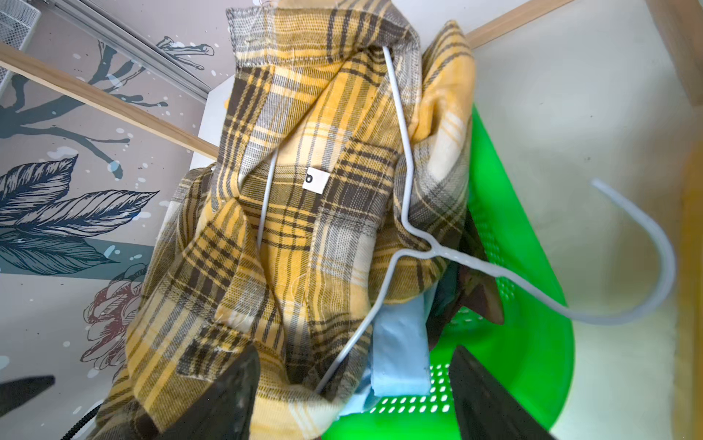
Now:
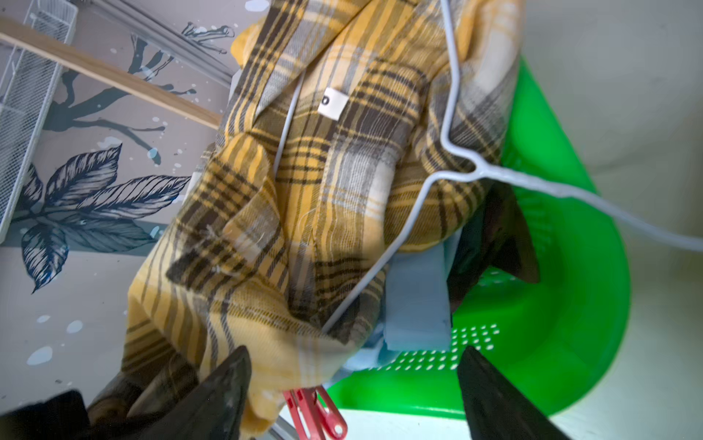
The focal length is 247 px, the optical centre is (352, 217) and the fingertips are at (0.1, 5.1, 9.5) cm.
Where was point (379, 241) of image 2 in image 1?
[364, 304]
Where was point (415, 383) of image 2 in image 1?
[397, 425]
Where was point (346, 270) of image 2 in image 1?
[338, 323]
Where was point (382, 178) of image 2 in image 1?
[364, 248]
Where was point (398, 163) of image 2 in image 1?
[379, 229]
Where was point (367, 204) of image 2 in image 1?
[352, 272]
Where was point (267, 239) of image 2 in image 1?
[257, 306]
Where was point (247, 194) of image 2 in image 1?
[237, 257]
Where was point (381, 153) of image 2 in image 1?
[362, 226]
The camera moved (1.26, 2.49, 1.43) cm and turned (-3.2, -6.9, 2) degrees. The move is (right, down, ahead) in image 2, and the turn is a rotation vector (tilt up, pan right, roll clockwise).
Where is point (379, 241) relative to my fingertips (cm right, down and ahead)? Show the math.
Match in image 1: (364, 304)
Lens distortion: small, but non-square pixels can throw off triangulation
Depth ≈ 14.1 cm
Right of the camera = (x - centre x) * depth / focal length = (379 - 352) * 14.1 / 247 = 1.5 cm
Down from the camera = (y - centre y) * depth / focal length = (241 - 217) * 14.1 / 247 = 1.4 cm
From the fingertips = (right, down, depth) - fingertips = (1.5, 1.4, 14.1) - (0.1, 5.1, 9.5) = (1.4, -3.7, 4.6) cm
Would closing now pinch that exact spot? no
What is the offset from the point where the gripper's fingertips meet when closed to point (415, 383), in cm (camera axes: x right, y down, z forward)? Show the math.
Match in image 1: (397, 425)
Lens distortion: small, but non-square pixels can throw off triangulation
Depth ≈ 13.3 cm
Right of the camera ≈ 3.4 cm
Down from the camera ≈ 8.3 cm
From the fingertips = (right, down, depth) - fingertips = (3.4, 8.3, 13.3) - (0.1, 5.1, 9.5) = (3.3, 3.2, 3.8) cm
Would closing now pinch that exact spot? no
